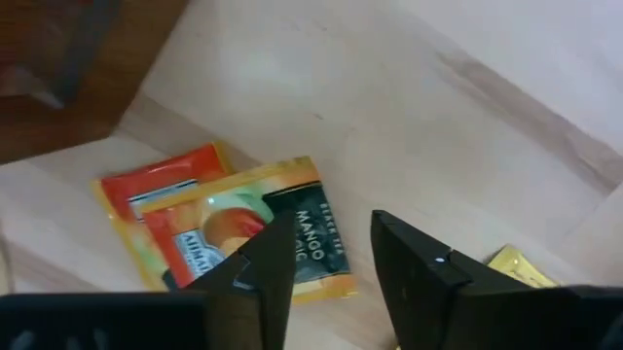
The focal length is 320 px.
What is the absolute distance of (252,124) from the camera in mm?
127

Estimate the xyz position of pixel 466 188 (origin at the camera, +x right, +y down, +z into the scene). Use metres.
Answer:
(0.064, 0.005, 0.127)

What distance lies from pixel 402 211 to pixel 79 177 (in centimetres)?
14.2

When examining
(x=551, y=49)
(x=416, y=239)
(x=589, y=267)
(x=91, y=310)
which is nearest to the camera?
(x=91, y=310)

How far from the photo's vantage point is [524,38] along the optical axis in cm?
11.0

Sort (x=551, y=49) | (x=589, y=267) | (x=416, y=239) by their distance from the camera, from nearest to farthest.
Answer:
(x=416, y=239) → (x=551, y=49) → (x=589, y=267)

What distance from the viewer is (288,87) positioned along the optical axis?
0.399 ft

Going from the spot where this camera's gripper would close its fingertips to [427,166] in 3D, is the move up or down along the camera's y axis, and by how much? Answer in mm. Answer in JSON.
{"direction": "up", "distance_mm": 22}

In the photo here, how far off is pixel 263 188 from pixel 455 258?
74 mm

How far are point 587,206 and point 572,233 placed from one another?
12mm

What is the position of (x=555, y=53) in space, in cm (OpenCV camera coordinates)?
(8.7, -4.3, 11.1)

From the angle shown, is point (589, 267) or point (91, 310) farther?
point (589, 267)

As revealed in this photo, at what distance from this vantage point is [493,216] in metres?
0.130

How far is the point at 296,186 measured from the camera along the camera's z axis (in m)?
0.122

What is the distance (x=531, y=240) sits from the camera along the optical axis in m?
0.131

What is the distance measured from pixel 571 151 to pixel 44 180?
0.221 metres

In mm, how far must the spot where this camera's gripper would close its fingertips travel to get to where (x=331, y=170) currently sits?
29

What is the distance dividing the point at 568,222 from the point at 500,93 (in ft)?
0.202

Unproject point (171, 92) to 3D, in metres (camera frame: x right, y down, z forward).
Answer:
(-0.054, -0.033, 0.126)

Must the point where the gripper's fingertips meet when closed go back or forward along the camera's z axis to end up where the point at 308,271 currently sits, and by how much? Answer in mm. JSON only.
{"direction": "forward", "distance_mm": 25}

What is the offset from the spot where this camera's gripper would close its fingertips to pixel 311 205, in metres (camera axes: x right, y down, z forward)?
(-0.009, -0.006, 0.016)

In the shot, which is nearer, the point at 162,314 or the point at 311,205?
the point at 162,314

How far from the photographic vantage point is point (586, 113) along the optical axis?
0.380 feet

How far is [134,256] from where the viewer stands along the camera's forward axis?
0.481 feet

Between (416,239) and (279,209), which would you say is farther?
(279,209)

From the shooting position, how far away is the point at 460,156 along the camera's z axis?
124 millimetres

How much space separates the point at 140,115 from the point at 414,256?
11.7 centimetres
